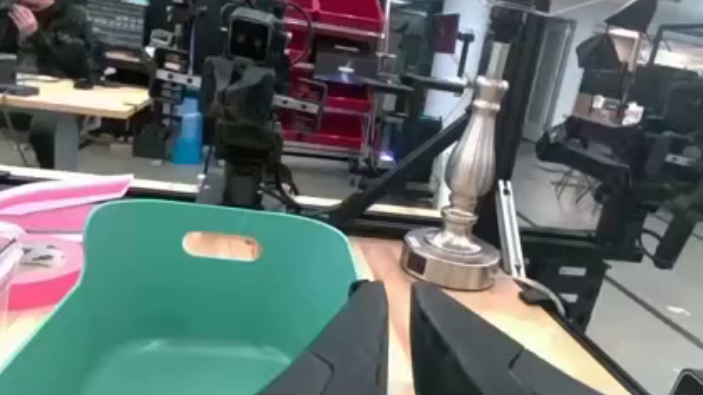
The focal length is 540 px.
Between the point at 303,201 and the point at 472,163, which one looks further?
the point at 303,201

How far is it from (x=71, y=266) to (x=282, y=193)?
0.329m

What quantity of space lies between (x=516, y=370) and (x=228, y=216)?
0.377 meters

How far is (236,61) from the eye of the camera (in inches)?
22.42

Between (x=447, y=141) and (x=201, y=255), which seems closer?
(x=201, y=255)

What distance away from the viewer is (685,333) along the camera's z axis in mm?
2804

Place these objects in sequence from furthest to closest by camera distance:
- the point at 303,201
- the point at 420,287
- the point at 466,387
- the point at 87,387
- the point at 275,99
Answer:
the point at 303,201, the point at 275,99, the point at 87,387, the point at 420,287, the point at 466,387

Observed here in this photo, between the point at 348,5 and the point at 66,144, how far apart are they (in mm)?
3314

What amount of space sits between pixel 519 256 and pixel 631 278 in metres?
3.202

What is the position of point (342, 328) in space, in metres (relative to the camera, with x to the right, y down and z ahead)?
(-0.001, 0.020, 0.082)

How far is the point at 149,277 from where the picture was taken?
42.6cm

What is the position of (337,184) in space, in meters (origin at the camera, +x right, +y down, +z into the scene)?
(-0.121, -0.103, 4.626)

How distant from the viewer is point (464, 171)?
26.13 inches

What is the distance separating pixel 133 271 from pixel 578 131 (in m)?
0.890

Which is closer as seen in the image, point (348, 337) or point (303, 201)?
point (348, 337)

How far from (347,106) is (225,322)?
189.12 inches

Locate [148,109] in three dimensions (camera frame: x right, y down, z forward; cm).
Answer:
(-86.5, -37.2, 231.5)

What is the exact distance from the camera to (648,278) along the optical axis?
3537 millimetres

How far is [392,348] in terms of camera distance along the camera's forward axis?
1.620 ft

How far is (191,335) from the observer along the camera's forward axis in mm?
439

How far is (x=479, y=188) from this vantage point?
26.27 inches

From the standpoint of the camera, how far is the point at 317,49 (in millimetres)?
5159

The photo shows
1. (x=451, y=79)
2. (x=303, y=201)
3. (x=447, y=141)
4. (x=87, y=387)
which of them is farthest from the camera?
(x=451, y=79)
